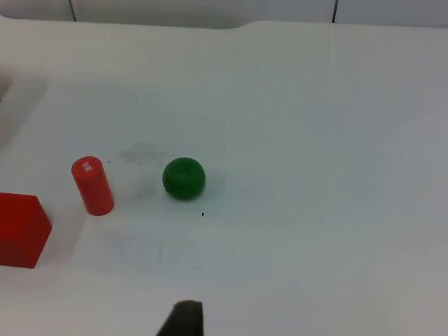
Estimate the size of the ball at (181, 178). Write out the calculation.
Physical size ≈ 4.4 cm
Edge pixels: (162, 178), (205, 178)
Apparent size = 205 − 162 = 43 px
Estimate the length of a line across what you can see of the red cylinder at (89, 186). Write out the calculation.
Physical size ≈ 2.7 cm
Edge pixels: (79, 190), (107, 181)
Apparent size = √((107 − 79)² + (190 − 181)²) = 29 px
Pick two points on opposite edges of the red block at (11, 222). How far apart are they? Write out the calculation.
Physical size ≈ 6.6 cm
Edge pixels: (7, 265), (14, 194)
Apparent size = √((14 − 7)² + (265 − 194)²) = 71 px
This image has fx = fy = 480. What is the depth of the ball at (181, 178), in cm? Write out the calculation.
Depth = focal length × physical size / apparent size = 480 × 4.4 / 43 = 49.1 cm
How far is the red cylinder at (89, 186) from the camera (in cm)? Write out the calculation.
Depth = focal length × physical size / apparent size = 480 × 2.7 / 29 = 44.7 cm
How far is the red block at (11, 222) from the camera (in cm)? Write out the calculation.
Depth = focal length × physical size / apparent size = 480 × 6.6 / 71 = 44.6 cm
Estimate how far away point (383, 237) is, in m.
0.476
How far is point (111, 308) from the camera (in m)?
0.427
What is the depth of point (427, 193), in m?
0.513
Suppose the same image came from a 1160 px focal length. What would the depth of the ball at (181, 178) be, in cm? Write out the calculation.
Depth = focal length × physical size / apparent size = 1160 × 4.4 / 43 = 118.7 cm
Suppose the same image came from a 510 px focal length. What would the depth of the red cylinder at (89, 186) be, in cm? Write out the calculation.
Depth = focal length × physical size / apparent size = 510 × 2.7 / 29 = 47.5 cm
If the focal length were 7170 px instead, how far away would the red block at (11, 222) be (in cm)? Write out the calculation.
Depth = focal length × physical size / apparent size = 7170 × 6.6 / 71 = 666.5 cm
